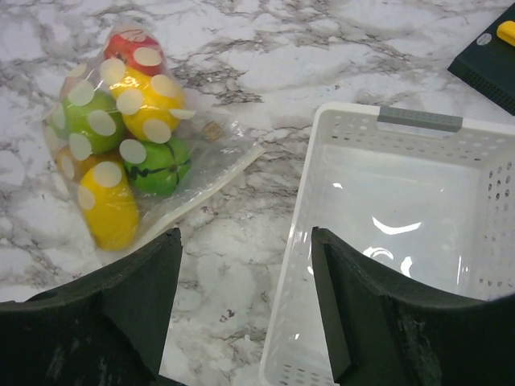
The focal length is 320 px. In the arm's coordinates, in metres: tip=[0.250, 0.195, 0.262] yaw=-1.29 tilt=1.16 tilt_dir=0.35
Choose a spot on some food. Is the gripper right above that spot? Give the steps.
Food: pixel (124, 146)
Where the gripper would land: (284, 262)
Offset right in the picture ≈ -0.170 m
Offset up in the picture ≈ 0.128 m
Picture right, in the arm's axes = (cos(yaw), sin(yaw)) = (cos(-1.29), sin(-1.29)) = (0.277, -0.961)
Picture up, in the arm's axes = (-sin(yaw), cos(yaw)) = (0.961, 0.277)
Move = offset right · picture right + offset up · picture up = -0.170 · (0.277, -0.961) + 0.128 · (0.961, 0.277) = (0.076, 0.199) m
New position = tip + move = (0.250, 0.195) + (0.076, 0.199) = (0.326, 0.394) m
Length of the move = √(0.076² + 0.199²) = 0.213 m
Lined up (within 0.02 m)? 0.213 ≥ 0.02, so no
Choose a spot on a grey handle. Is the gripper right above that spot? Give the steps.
Grey handle: pixel (420, 119)
Where the gripper would land: (284, 262)
Offset right in the picture ≈ 0.143 m
Offset up in the picture ≈ 0.138 m
Picture right, in the arm's axes = (cos(yaw), sin(yaw)) = (cos(-1.29), sin(-1.29)) = (0.277, -0.961)
Picture up, in the arm's axes = (-sin(yaw), cos(yaw)) = (0.961, 0.277)
Move = offset right · picture right + offset up · picture up = 0.143 · (0.277, -0.961) + 0.138 · (0.961, 0.277) = (0.172, -0.099) m
New position = tip + move = (0.250, 0.195) + (0.172, -0.099) = (0.422, 0.096) m
Length of the move = √(0.172² + (-0.099)²) = 0.198 m
Lined up (within 0.02 m)? 0.198 ≥ 0.02, so no
